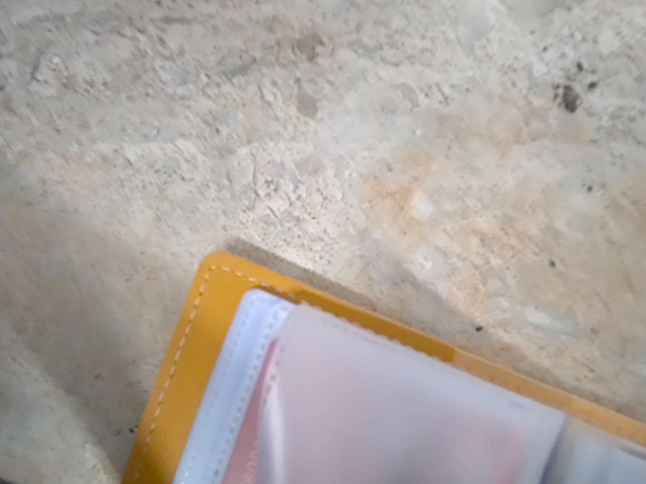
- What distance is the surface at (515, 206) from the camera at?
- about 11 cm
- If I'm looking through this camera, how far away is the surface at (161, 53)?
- about 13 cm
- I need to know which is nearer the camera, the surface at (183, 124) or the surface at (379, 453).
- the surface at (379, 453)
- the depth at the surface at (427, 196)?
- about 11 cm
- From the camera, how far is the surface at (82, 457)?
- about 11 cm
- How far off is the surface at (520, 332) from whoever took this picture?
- about 11 cm
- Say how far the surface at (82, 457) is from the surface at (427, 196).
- about 10 cm
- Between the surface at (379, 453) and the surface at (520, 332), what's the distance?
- about 4 cm
